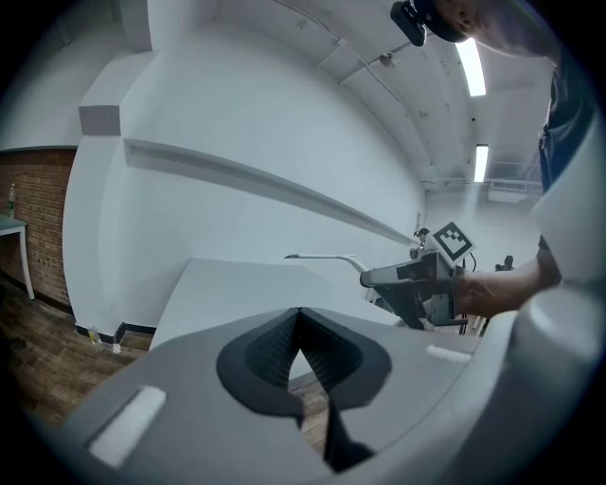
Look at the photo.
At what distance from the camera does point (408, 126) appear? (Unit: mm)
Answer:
1683 mm
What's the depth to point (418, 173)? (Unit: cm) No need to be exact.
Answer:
288 cm
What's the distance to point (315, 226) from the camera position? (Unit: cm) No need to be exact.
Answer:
148 cm
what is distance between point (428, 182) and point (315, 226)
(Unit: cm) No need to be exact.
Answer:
404 cm
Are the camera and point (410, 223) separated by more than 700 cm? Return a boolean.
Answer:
false
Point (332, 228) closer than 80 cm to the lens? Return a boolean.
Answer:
false
